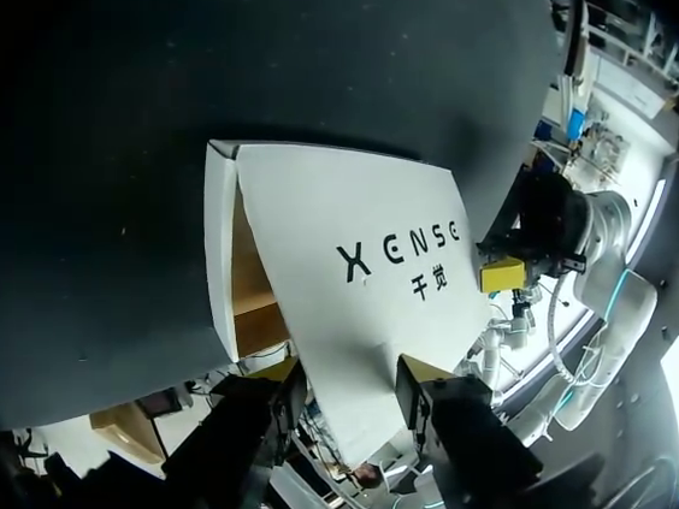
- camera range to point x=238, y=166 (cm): 8.9
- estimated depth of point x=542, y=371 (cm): 297.8
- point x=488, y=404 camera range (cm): 6.1
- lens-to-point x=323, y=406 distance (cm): 9.7
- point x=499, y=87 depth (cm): 24.0
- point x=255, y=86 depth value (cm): 10.5
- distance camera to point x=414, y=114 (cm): 18.9
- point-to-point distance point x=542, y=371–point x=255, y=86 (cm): 499.5
